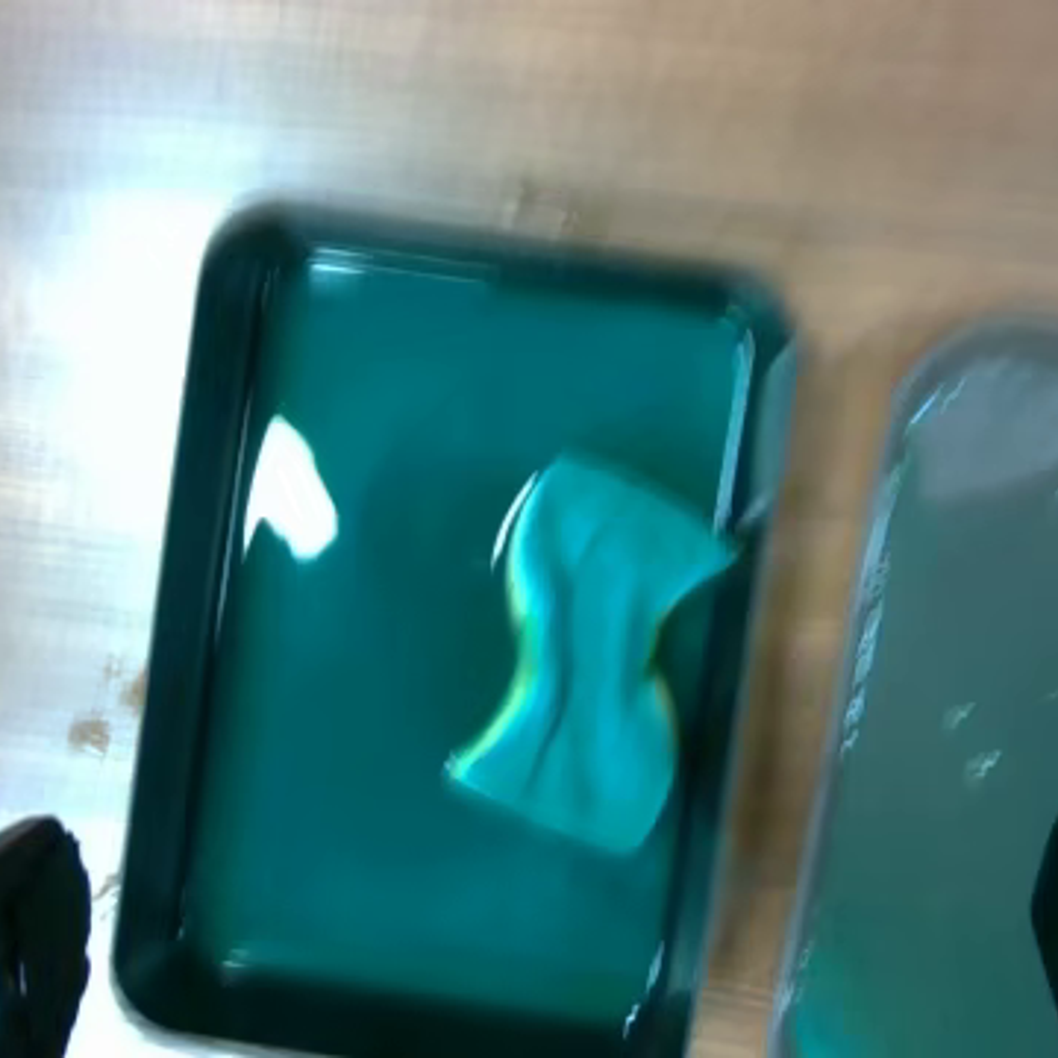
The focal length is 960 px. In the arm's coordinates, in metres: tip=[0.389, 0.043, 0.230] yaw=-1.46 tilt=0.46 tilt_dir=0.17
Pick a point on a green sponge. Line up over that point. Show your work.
Green sponge: at (571, 762)
Going straight down, the gripper lands at: (579, 637)
Error right in the picture ≈ -0.003 m
Error up in the picture ≈ -0.041 m
Picture right, in the arm's axes = (cos(yaw), sin(yaw)) = (cos(-1.46), sin(-1.46)) = (0.111, -0.994)
Picture up, in the arm's axes = (-sin(yaw), cos(yaw)) = (0.994, 0.111)
Move = error right × picture right + error up × picture up = -0.003 × (0.111, -0.994) + (-0.041) × (0.994, 0.111) = (-0.041, -0.002) m
Target = tip + move = (0.389, 0.043) + (-0.041, -0.002) = (0.348, 0.041) m
Length of the move = √((-0.041)² + (-0.002)²) = 0.041 m
Lined up to begin with (within 0.02 m)? 0.041 ≥ 0.02, so no
